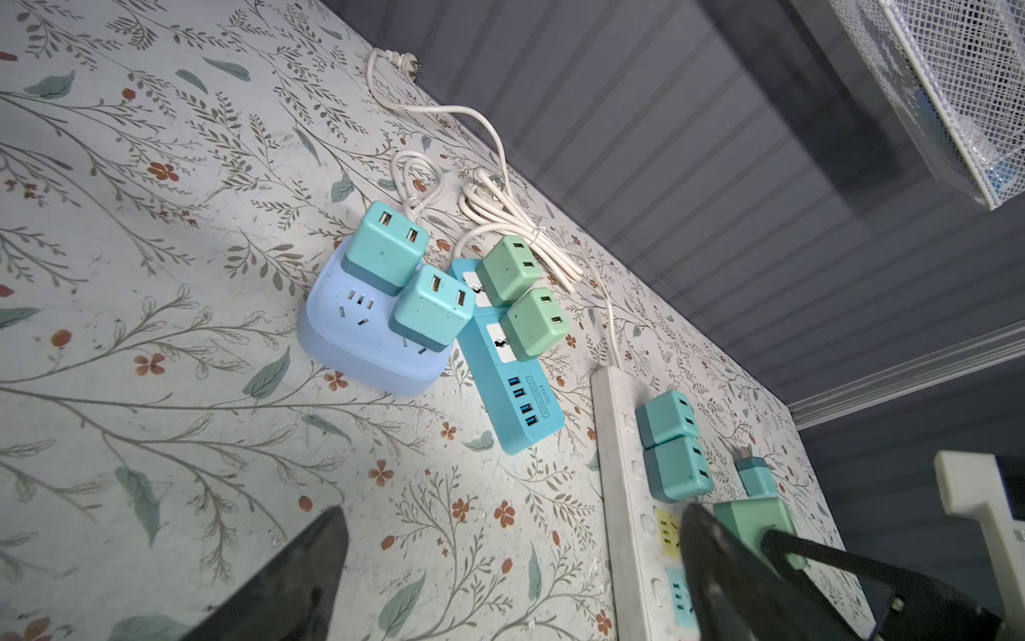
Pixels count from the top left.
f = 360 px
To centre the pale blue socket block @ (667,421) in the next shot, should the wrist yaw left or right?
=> Right
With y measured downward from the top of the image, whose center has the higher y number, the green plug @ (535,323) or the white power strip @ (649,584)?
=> The white power strip
